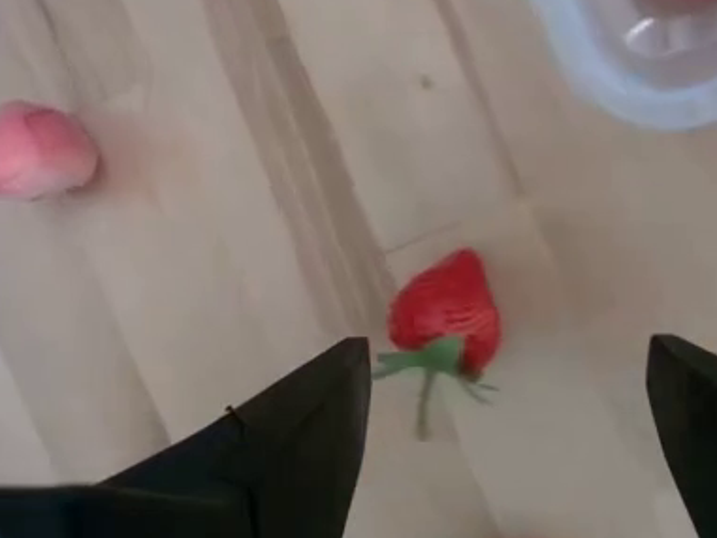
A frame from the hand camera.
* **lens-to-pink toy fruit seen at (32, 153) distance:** 0.185 meters
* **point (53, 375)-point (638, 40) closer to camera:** point (638, 40)
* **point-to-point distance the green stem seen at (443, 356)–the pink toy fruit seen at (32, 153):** 0.129 meters
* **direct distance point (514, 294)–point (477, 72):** 0.066 meters
